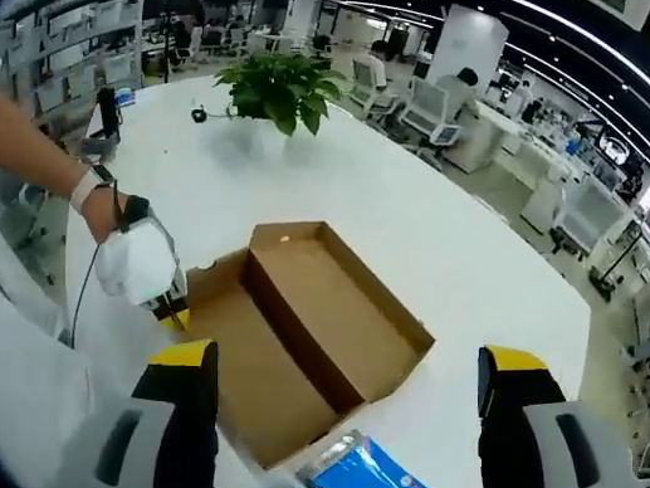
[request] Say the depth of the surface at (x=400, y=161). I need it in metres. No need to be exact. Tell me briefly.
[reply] Maybe 0.9 m.
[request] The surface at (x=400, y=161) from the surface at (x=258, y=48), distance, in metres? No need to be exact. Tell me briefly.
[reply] approx 5.6 m
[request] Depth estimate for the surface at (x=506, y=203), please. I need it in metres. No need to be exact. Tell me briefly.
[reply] Estimated at 2.6 m.
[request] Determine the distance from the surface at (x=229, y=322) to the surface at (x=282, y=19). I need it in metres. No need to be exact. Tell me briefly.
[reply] Roughly 6.6 m.
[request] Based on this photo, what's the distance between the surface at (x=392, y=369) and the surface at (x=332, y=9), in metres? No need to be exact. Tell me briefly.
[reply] Approximately 7.1 m.
